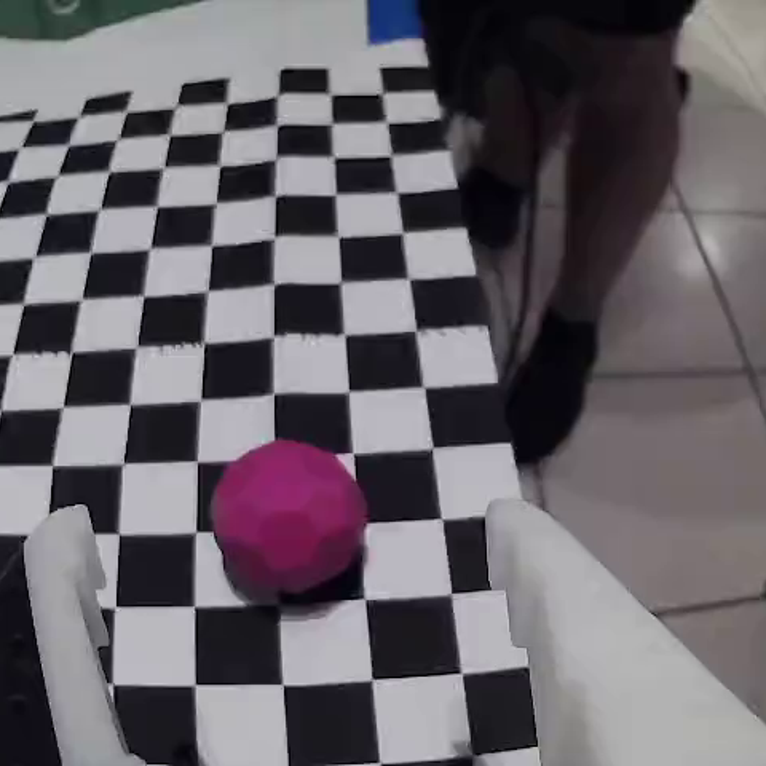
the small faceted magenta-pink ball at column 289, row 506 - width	0.032 m
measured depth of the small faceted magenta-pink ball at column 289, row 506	0.175 m
